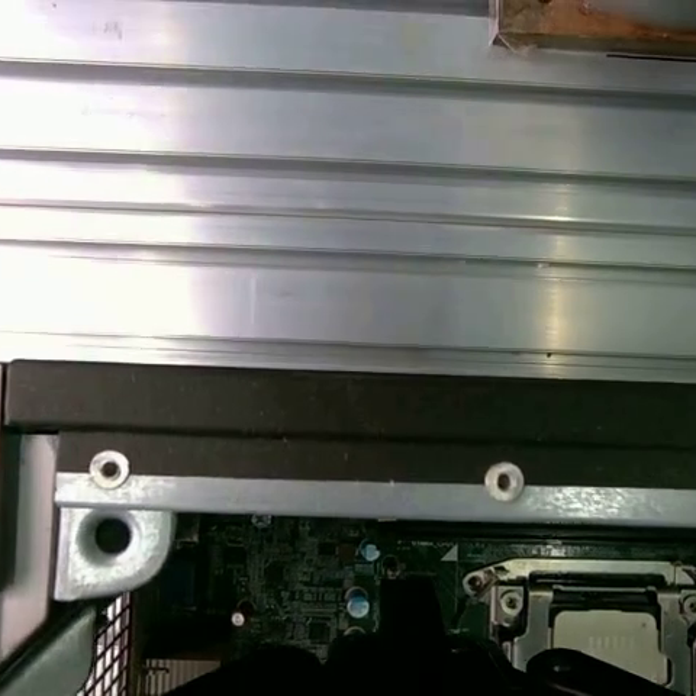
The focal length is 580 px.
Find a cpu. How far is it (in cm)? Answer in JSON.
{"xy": [596, 635], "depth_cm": 20.9}
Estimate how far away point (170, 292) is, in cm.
24.0
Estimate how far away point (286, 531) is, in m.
0.216
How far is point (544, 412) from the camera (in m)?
0.072
